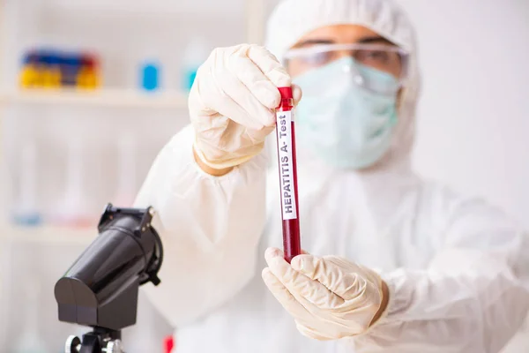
In camera coordinates, the goggles lens at <359, 56> has a depth of 113 centimeters.
The test tube at <288, 176> lies at roughly 83 centimeters from the camera.
Of point <109, 235> and the face mask at <346, 113>, the more remote from the camera is the face mask at <346, 113>.
The latex glove at <234, 103> lies at roughly 87 centimeters from the camera.
The test tube at <288, 176> and the face mask at <346, 113> are 31 centimeters apart.
The front-to-back separation from point <518, 238> back to point <76, 93> is 50 centimeters.
The camera is separated from point <319, 176> by 116 centimeters.
Point <76, 93> lies at a distance from the latex glove at <234, 103> of about 77 centimeters.
